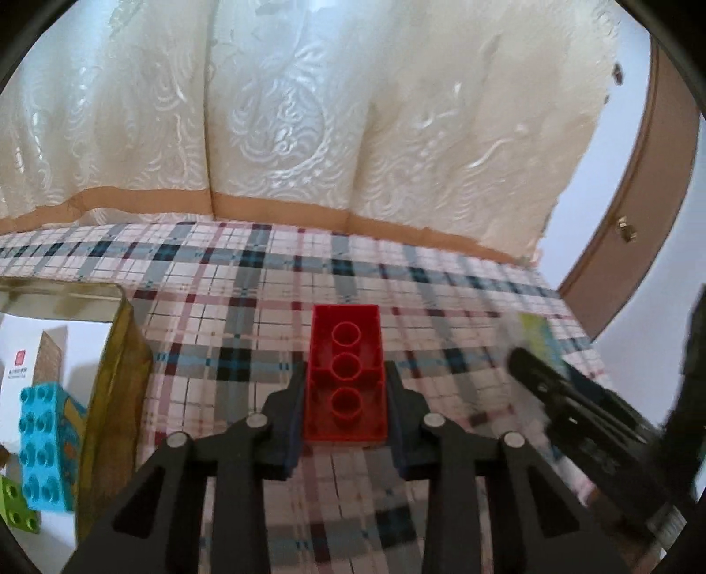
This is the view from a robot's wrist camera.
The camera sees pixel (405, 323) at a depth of 22 centimetres.
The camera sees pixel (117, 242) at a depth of 20 centimetres.
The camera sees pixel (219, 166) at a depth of 22 centimetres.
